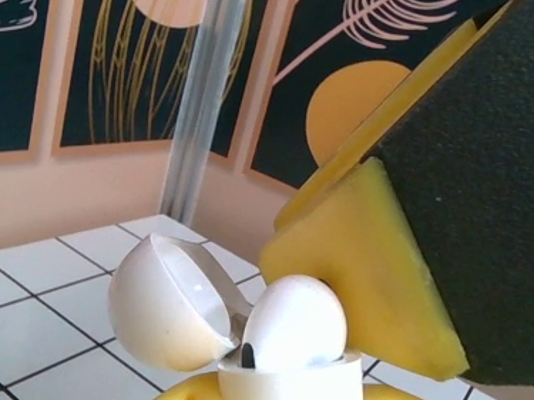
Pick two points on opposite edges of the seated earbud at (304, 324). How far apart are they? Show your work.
True span ≈ 1.5 cm
Endpoints: (247, 324), (346, 324)
Apparent span = 346 - 247 = 99 px
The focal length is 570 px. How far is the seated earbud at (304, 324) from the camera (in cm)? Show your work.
Depth = focal length · true span / apparent span = 570 · 1.5 / 99 = 8.6 cm
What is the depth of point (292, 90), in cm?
78.7
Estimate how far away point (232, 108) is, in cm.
83.9
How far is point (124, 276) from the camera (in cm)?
8.0
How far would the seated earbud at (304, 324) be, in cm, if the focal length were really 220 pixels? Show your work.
Depth = focal length · true span / apparent span = 220 · 1.5 / 99 = 3.3 cm
